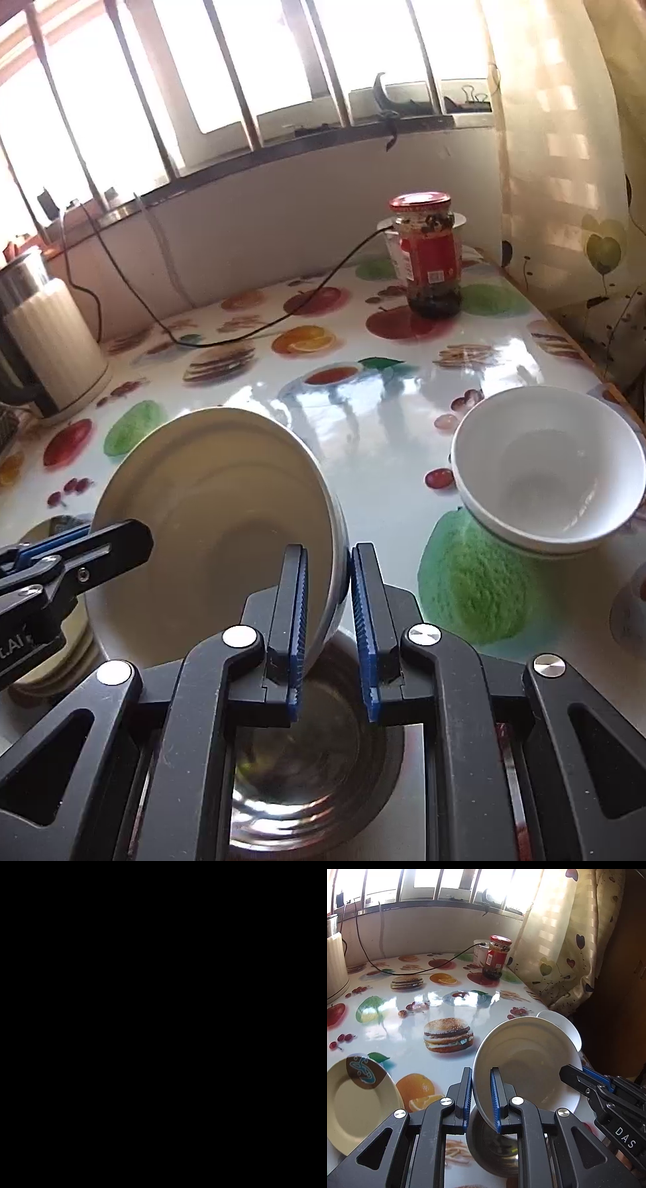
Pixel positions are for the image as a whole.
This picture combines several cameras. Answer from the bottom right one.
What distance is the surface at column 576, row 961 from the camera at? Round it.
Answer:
Depth: 22 inches.
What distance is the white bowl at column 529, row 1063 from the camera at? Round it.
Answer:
Depth: 6 inches.
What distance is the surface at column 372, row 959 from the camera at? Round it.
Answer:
Depth: 16 inches.
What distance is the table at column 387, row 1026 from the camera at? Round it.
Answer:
Depth: 10 inches.
